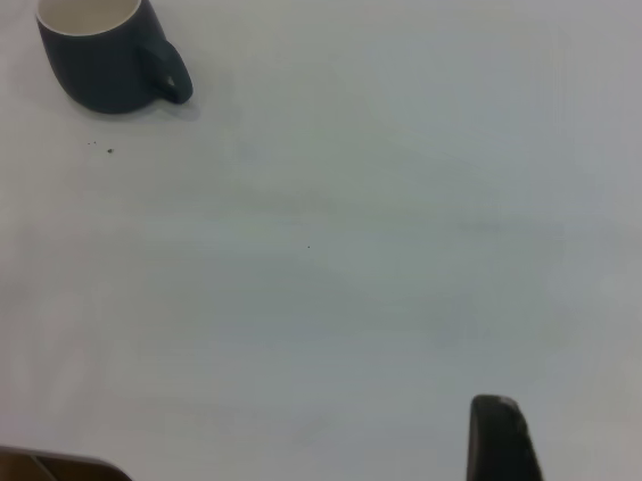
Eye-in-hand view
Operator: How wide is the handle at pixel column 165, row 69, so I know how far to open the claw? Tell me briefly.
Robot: 3.0 centimeters
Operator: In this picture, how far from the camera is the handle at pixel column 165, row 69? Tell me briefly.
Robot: Looks like 54.6 centimeters.
